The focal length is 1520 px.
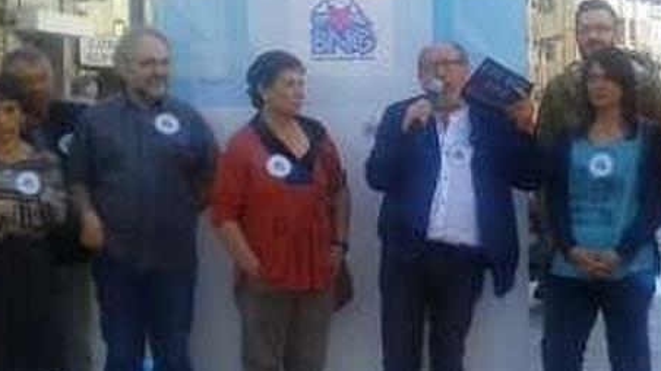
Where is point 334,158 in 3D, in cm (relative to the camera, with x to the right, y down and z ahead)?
(2, -11, 647)

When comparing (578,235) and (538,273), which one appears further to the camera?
(538,273)

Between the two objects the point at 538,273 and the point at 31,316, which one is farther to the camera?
the point at 538,273

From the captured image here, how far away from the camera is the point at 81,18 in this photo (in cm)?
2531

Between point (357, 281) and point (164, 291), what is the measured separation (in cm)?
90

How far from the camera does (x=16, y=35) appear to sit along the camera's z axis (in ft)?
75.9

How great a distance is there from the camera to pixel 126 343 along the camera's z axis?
6463 mm

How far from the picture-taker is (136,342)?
6.50 meters

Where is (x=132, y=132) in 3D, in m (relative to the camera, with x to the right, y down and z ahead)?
(-0.82, -0.22, 6.39)

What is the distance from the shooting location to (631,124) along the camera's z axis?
20.4 feet

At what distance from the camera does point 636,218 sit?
6132mm

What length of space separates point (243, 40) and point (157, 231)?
100 centimetres

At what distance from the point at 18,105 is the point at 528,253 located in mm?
2397

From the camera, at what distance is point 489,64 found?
20.8 feet

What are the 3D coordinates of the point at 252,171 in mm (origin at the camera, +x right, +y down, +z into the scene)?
(-321, -58, 6316)

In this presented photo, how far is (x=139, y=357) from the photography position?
6.52 m

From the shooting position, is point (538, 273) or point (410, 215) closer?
point (410, 215)

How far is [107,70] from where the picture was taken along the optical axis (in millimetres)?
7444

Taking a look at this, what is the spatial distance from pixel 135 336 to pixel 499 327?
5.15 ft

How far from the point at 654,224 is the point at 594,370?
3045 mm

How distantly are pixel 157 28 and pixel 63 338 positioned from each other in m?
1.40
